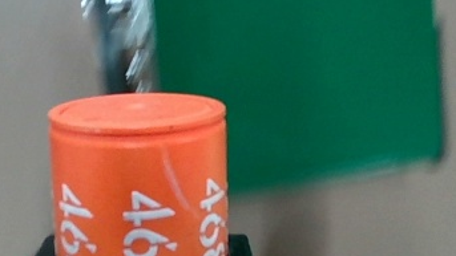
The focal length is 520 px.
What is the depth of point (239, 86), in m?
0.254
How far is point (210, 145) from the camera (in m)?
0.118
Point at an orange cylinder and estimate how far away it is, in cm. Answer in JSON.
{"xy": [138, 158], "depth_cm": 11.0}
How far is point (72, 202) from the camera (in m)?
0.117
